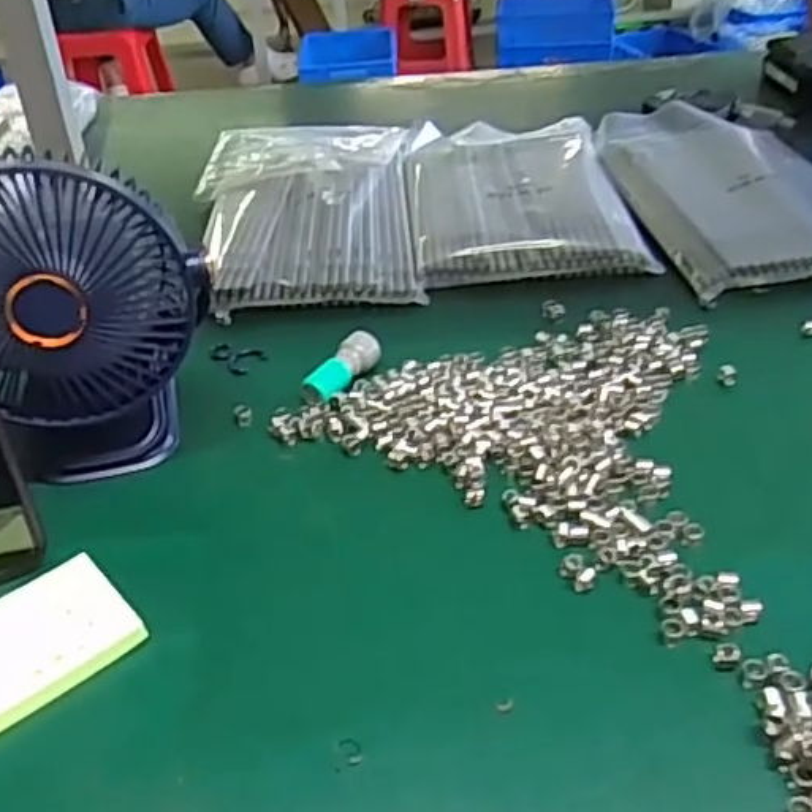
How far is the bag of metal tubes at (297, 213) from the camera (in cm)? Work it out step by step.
Endpoints: (202, 236), (413, 236)
True size ≈ 18.5 cm
Size in pixels = 413 - 202 = 211 px
Focal length ≈ 930 px
Distance = focal length · true size / size in pixels = 930 · 18.5 / 211 = 81.5 cm
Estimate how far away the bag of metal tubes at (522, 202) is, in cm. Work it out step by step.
Endpoints: (417, 264), (649, 247)
True size ≈ 21.1 cm
Size in pixels = √((649 - 417)² + (264 - 247)²) = 233 px
Distance = focal length · true size / size in pixels = 930 · 21.1 / 233 = 84.2 cm
